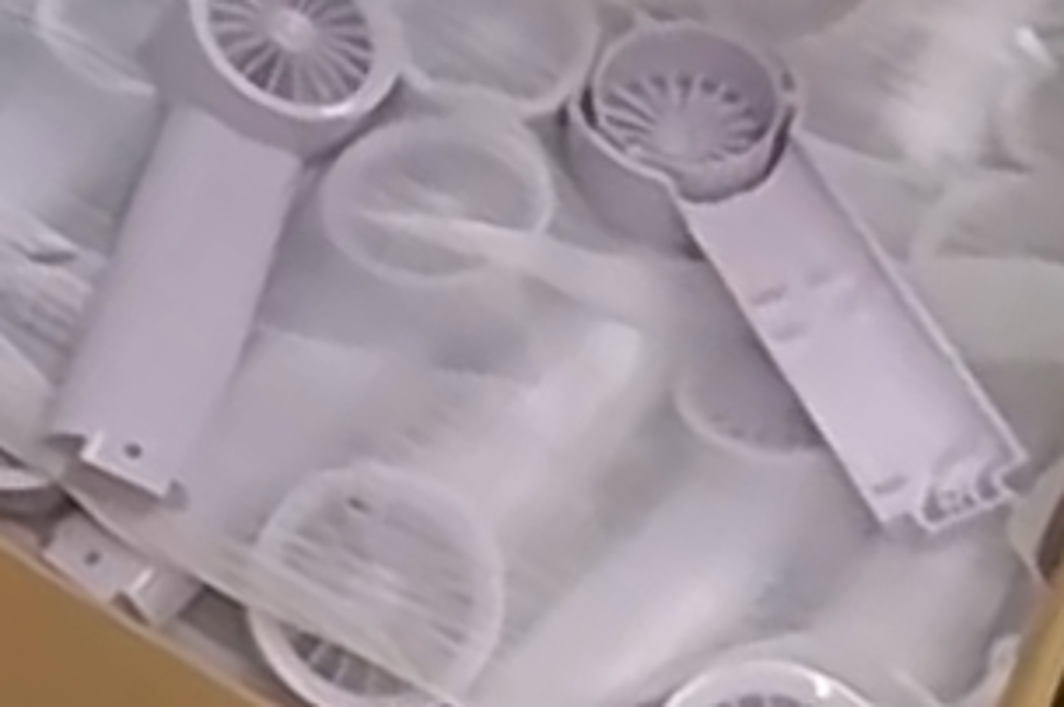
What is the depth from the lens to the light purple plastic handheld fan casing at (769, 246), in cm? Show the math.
Opposite edges: (621, 32), (998, 505)
True size across the view ≈ 16.0 cm
Size in pixels = √((998 - 621)² + (505 - 32)²) = 605 px
Focal length ≈ 2170 px
Distance from the camera = focal length × true size / size in pixels = 2170 × 16.0 / 605 = 57.4 cm
